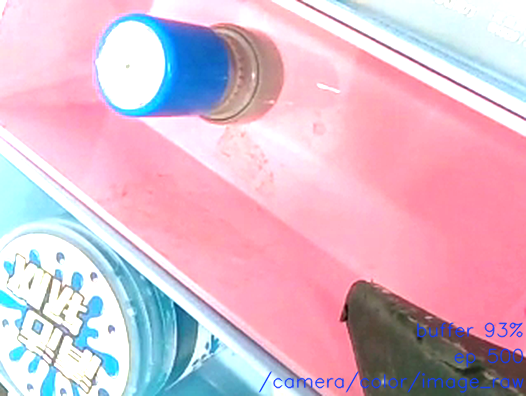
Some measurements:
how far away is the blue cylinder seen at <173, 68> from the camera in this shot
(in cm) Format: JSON {"result_cm": 16.6}
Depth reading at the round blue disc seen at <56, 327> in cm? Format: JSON {"result_cm": 18.2}
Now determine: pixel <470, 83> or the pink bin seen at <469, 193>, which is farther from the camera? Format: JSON {"result": "pink bin seen at <469, 193>"}
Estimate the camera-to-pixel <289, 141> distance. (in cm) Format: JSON {"result_cm": 22.1}
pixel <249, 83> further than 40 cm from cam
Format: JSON {"result": false}
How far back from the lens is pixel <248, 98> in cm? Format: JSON {"result_cm": 20.5}
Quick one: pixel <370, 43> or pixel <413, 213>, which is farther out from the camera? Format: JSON {"result": "pixel <413, 213>"}
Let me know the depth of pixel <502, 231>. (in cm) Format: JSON {"result_cm": 19.6}
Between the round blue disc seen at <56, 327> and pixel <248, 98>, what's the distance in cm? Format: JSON {"result_cm": 9.2}
